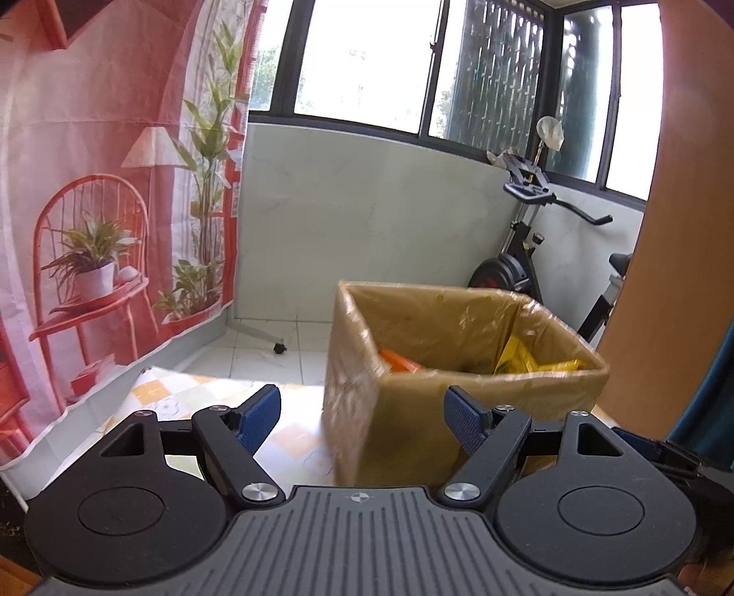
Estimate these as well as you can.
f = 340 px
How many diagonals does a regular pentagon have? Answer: A regular pentagon has five diagonals.
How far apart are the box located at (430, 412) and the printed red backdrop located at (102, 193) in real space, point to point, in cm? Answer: 91.2
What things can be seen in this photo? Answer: Gripper, open box, exercise bike, printed backdrop, windows
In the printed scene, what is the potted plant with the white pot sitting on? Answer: A red chair
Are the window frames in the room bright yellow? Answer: No, the window frames are dark, not bright yellow.
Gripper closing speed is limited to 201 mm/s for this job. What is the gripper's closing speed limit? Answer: 201 mm/s
